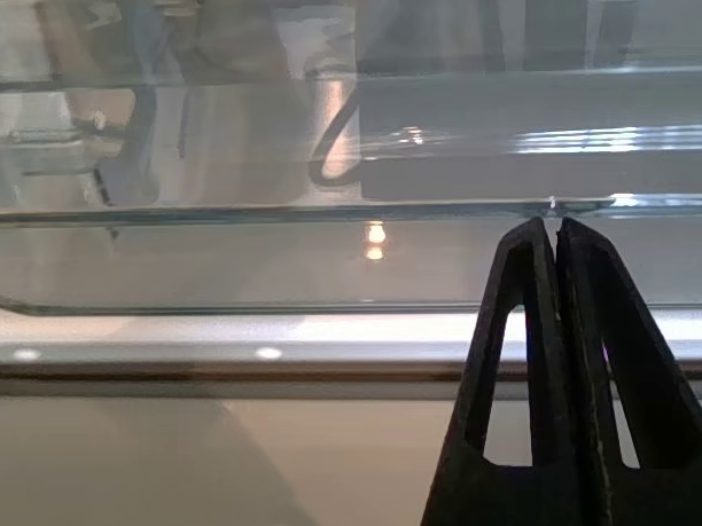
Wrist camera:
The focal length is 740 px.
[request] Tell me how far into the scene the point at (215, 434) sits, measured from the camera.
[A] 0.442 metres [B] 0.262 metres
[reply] B
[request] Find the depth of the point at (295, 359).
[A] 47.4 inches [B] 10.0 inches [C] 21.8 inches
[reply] B
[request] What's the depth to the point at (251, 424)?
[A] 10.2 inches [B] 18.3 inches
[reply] A
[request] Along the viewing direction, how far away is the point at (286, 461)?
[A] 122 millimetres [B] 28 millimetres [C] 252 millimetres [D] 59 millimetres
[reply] C
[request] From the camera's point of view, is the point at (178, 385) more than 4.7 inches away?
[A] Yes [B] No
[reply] A
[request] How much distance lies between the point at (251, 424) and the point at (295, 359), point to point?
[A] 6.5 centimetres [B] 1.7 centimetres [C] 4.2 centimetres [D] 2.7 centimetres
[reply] D
